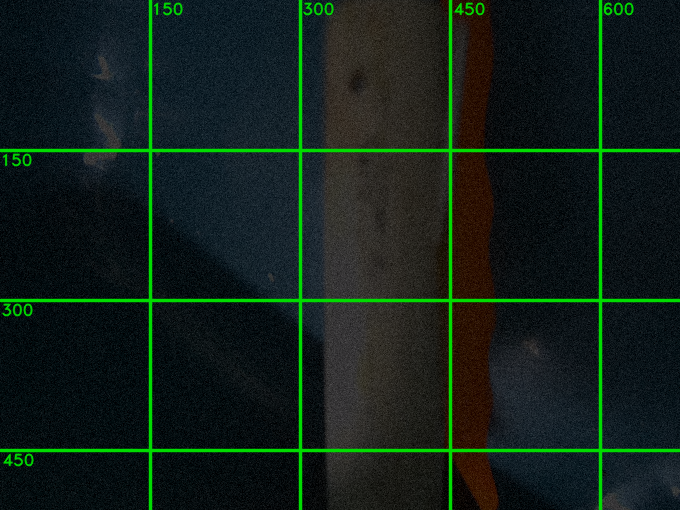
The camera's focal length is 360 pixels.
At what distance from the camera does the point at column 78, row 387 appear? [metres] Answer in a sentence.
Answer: From where the picture was taken, the point at column 78, row 387 is about 0.114 m away.
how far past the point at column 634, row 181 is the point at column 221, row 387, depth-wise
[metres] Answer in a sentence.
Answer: The point at column 221, row 387 is farther from the camera than the point at column 634, row 181 by 0.051 m.
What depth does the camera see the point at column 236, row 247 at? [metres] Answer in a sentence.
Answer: The z-distance from the camera to the point at column 236, row 247 is 0.132 m.
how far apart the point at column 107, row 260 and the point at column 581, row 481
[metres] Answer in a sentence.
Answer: The direct distance between the point at column 107, row 260 and the point at column 581, row 481 works out to 0.179 m.
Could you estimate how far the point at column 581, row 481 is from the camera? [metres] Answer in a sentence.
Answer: The camera's distance to the point at column 581, row 481 comes out to 0.107 m.
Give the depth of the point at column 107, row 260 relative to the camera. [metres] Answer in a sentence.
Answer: From the lens, the point at column 107, row 260 is about 0.141 m away.
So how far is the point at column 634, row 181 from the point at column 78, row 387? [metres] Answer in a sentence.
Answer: From the point at column 634, row 181 to the point at column 78, row 387 it is 0.160 m.
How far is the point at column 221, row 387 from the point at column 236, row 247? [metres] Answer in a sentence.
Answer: Between the point at column 221, row 387 and the point at column 236, row 247, the distance is 0.046 m.
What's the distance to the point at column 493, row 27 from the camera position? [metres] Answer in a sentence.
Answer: In this image, the depth of the point at column 493, row 27 is roughly 0.082 m.
